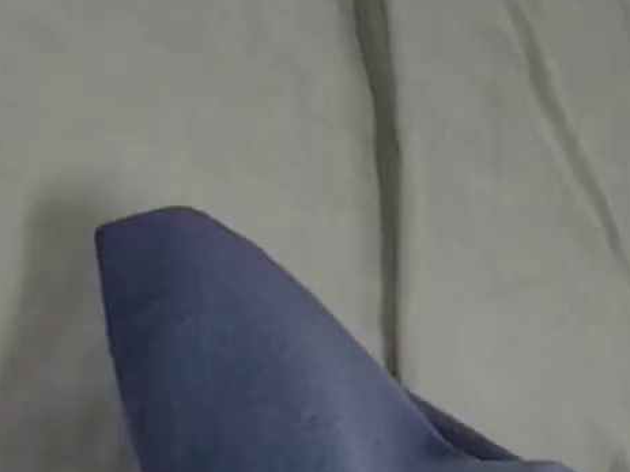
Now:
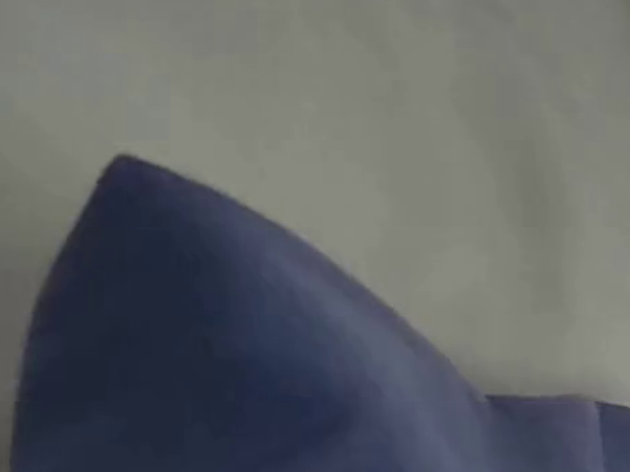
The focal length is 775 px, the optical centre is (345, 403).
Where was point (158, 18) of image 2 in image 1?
out of view
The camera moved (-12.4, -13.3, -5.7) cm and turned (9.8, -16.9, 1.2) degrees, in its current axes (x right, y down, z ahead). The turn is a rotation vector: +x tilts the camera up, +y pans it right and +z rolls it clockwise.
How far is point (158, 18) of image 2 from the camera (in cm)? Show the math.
In image 1: out of view, so can't triangulate
Depth ≈ 18.4 cm
